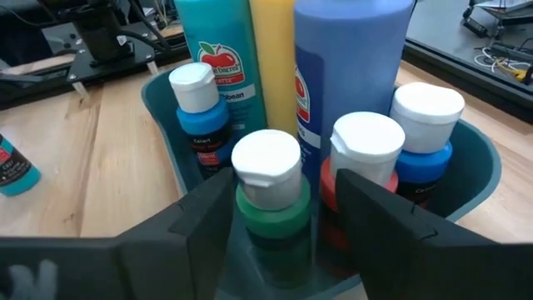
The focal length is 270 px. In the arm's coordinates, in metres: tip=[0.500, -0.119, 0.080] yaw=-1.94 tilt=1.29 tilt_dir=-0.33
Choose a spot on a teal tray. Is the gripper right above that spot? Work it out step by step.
Teal tray: pixel (479, 158)
Spot straight below the gripper: (290, 197)
Gap right in the image ≈ 0.086 m
Gap up in the image ≈ 0.018 m
Image right, in the arm's axes = (cos(yaw), sin(yaw)) = (cos(-1.94), sin(-1.94)) = (-0.361, -0.933)
Image up, in the arm's axes = (-sin(yaw), cos(yaw)) = (0.933, -0.361)
Move = gap right × image right + gap up × image up = 0.086 × (-0.361, -0.933) + 0.018 × (0.933, -0.361) = (-0.014, -0.087) m
Target = tip + move = (0.500, -0.119) + (-0.014, -0.087) = (0.486, -0.206) m
Distance to move = √((-0.014)² + (-0.087)²) = 0.088 m
Lined up (within 0.02 m)? 0.088 ≥ 0.02, so no
